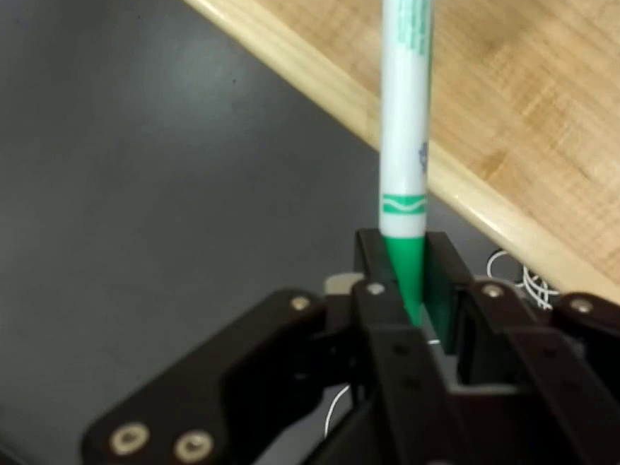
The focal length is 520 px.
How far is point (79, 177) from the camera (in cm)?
129.3
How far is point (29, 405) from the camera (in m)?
1.810
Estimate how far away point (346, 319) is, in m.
0.122
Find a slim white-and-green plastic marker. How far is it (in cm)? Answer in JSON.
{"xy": [404, 105], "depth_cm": 14.4}
